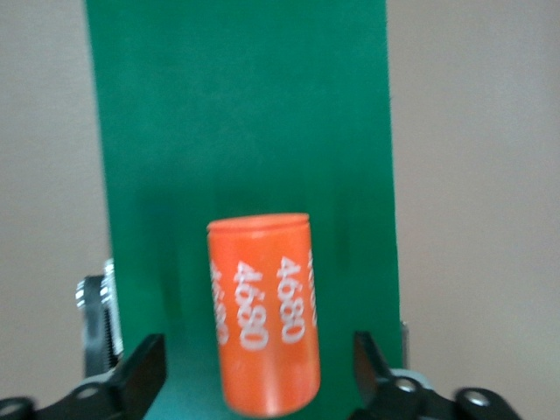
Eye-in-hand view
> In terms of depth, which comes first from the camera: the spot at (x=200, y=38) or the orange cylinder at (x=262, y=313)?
The orange cylinder at (x=262, y=313)
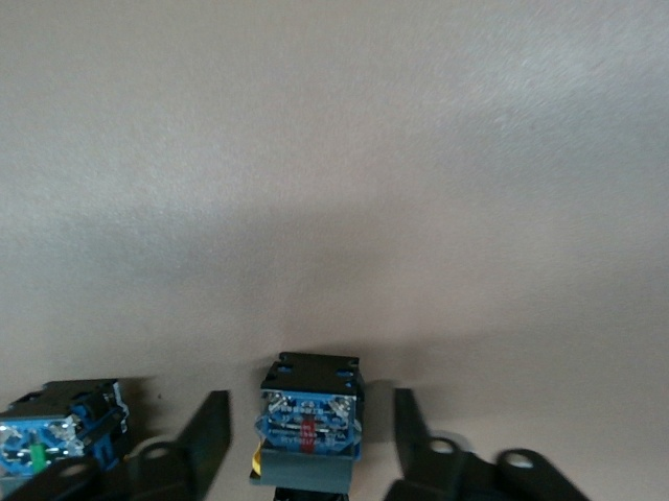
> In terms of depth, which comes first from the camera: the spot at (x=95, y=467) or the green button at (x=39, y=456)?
The spot at (x=95, y=467)
